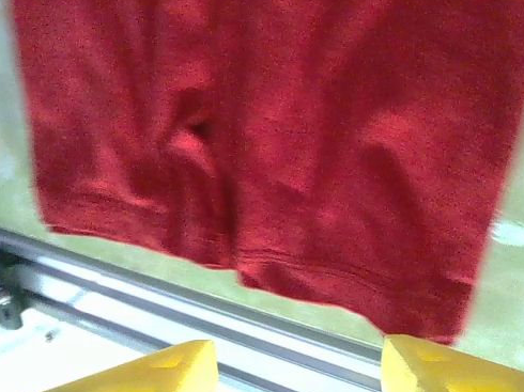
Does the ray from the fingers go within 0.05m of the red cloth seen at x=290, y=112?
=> Yes
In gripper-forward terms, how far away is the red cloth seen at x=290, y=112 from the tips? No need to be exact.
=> 11cm
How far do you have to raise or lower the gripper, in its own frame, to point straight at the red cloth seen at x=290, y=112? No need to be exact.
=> Up: 3cm
